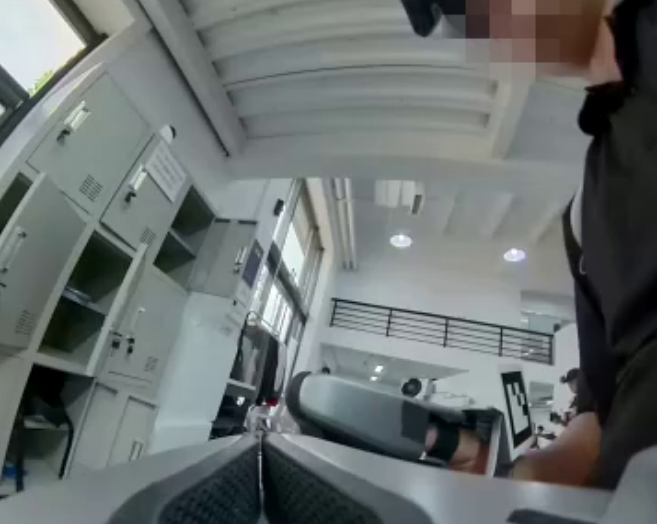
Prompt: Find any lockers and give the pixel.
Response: (x=34, y=302)

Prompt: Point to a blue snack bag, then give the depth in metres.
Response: No blue snack bag in view

